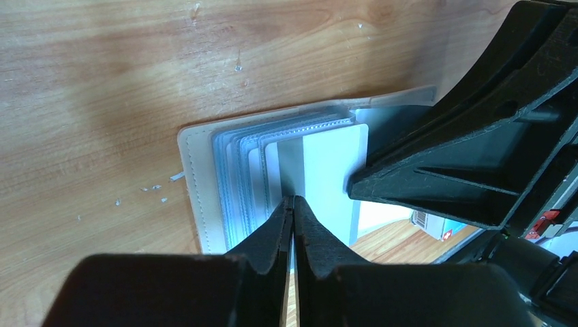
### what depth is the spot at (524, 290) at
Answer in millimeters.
It's about 336 millimeters away.

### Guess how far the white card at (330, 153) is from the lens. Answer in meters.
About 0.149 meters from the camera.

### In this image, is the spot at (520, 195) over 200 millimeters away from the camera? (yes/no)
No.

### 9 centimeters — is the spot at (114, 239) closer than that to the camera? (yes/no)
No.

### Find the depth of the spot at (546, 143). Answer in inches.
Somewhere near 5.0 inches.

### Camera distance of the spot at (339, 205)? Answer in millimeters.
About 169 millimeters.

